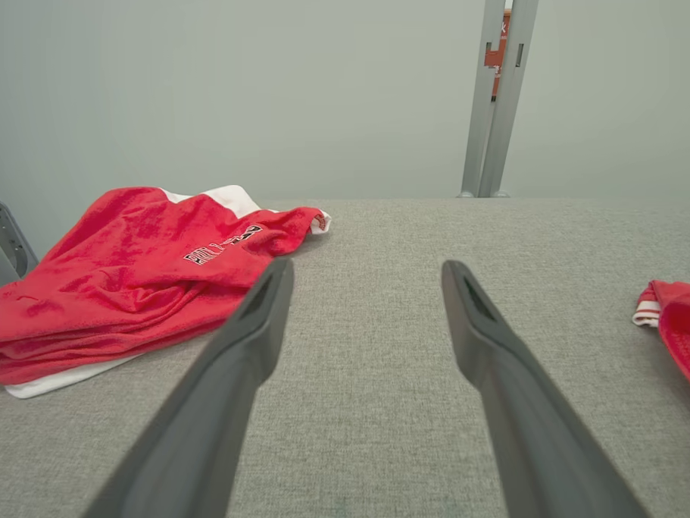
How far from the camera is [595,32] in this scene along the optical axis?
554mm

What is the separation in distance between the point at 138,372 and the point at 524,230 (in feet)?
1.08

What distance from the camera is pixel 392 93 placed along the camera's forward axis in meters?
0.63

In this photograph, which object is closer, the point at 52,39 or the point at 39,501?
the point at 39,501

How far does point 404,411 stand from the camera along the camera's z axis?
0.646 feet

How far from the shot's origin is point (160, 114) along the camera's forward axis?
66.2 cm

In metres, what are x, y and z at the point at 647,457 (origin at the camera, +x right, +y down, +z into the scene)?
(0.146, 0.096, 0.169)

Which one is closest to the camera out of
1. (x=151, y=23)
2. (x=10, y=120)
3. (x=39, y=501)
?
(x=39, y=501)

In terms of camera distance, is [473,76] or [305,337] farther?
[473,76]

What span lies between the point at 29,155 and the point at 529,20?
3.074 feet

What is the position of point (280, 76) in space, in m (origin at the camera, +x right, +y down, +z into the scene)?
(-0.108, -0.308, 0.620)

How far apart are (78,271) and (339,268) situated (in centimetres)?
20.2

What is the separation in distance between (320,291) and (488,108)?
0.53m

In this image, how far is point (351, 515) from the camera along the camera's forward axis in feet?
0.53

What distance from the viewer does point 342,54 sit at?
596mm

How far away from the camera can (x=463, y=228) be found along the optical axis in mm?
349

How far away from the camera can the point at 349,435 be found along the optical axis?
189 mm

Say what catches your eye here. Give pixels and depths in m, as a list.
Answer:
- grey metal post [495, 89]: 0.619 m
